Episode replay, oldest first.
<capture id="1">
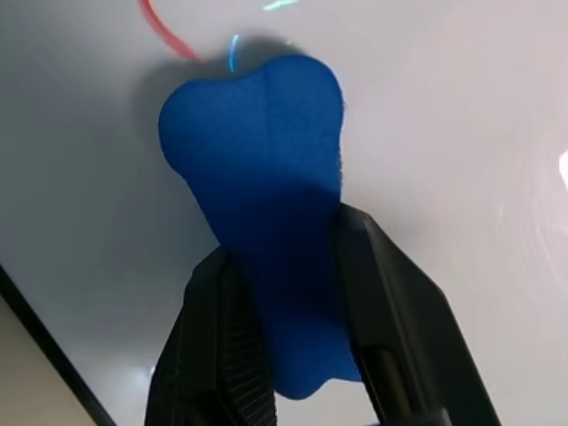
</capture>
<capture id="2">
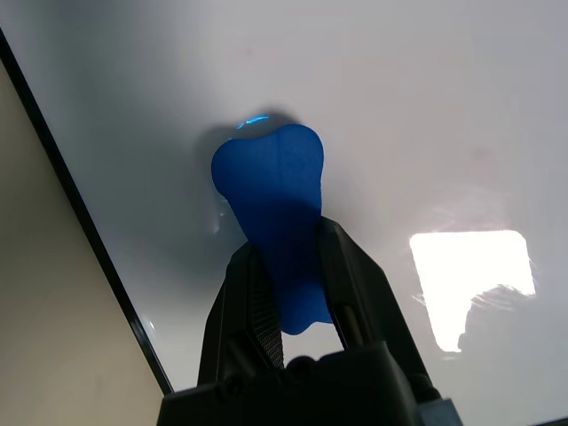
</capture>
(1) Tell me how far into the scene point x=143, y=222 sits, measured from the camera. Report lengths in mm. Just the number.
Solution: 152
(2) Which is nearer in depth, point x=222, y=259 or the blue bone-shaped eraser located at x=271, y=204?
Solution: blue bone-shaped eraser located at x=271, y=204
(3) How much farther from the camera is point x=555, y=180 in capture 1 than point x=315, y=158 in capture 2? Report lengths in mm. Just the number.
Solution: 26
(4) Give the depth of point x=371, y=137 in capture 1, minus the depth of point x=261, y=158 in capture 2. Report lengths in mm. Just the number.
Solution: 23
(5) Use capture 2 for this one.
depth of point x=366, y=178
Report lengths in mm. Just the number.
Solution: 145
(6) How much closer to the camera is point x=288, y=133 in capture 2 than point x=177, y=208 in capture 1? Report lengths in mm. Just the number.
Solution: 37
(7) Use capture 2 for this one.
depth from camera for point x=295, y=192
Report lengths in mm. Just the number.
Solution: 125
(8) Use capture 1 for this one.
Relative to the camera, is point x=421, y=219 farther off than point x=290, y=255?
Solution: Yep.
